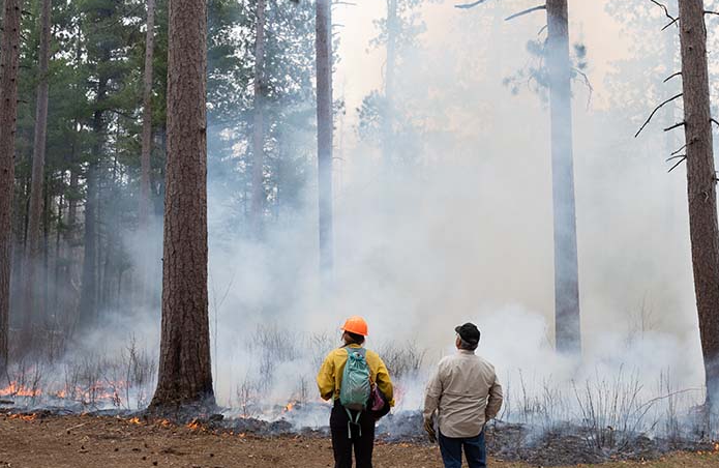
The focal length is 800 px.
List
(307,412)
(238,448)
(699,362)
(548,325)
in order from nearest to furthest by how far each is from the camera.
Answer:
(238,448)
(307,412)
(699,362)
(548,325)

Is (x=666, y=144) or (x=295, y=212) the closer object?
(x=666, y=144)

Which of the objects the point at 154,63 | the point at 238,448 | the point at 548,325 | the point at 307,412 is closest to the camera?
the point at 238,448

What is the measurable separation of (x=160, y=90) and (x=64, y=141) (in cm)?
759

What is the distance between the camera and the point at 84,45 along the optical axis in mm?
32154

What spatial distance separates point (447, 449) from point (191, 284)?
4.94 m

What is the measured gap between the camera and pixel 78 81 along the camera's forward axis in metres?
29.6

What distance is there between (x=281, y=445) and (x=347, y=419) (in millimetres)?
3316

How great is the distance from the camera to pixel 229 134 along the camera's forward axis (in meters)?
34.1

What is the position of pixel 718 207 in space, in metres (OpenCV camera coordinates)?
(8.46, -0.62, 18.46)

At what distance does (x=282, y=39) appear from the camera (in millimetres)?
33450

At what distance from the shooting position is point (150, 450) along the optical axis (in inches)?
356

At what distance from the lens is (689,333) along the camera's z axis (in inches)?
674

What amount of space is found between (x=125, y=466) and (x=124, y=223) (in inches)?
1254

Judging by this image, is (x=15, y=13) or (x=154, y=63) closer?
(x=15, y=13)

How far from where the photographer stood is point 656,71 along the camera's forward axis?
3058cm

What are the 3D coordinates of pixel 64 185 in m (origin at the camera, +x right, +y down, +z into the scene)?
(-12.35, -2.04, 34.20)

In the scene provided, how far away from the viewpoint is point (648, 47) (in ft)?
102

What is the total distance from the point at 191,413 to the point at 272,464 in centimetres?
196

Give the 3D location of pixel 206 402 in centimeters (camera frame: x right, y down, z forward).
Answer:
(-196, 215, 1049)

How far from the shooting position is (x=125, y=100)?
28.6 m

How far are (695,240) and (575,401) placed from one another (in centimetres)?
291

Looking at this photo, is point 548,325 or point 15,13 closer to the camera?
point 15,13
